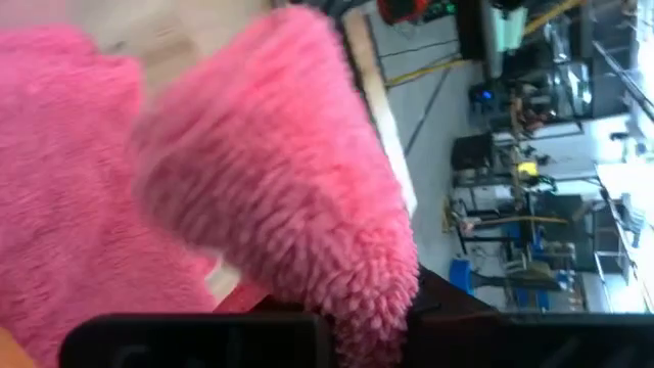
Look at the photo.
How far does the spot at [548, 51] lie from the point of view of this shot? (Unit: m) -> around 4.297 m
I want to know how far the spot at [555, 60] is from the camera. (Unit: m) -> around 4.253 m
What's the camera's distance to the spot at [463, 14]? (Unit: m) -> around 0.572 m
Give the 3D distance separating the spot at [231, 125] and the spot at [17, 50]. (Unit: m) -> around 0.124 m
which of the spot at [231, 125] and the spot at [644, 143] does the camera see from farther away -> the spot at [644, 143]
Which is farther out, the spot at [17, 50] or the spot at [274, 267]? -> the spot at [17, 50]
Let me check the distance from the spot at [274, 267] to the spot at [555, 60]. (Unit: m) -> around 5.392 m
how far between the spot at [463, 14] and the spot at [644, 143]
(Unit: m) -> around 4.737 m
